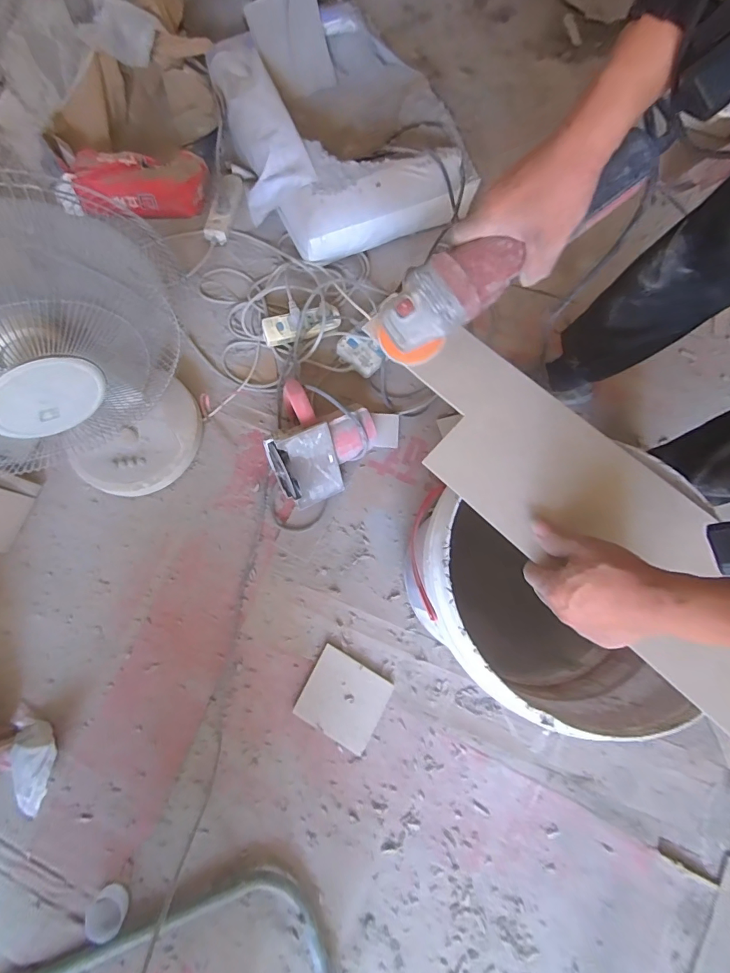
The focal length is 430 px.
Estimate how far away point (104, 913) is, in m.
0.64
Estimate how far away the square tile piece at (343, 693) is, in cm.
73.1
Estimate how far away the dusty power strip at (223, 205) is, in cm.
100.6
